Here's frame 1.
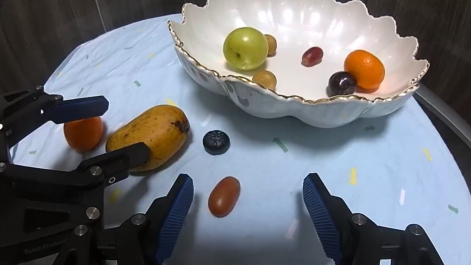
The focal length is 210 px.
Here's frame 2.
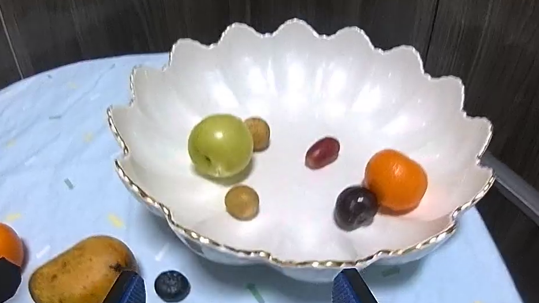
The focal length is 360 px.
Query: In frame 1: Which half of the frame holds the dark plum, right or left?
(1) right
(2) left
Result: 1
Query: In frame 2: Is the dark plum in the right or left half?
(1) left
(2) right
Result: 2
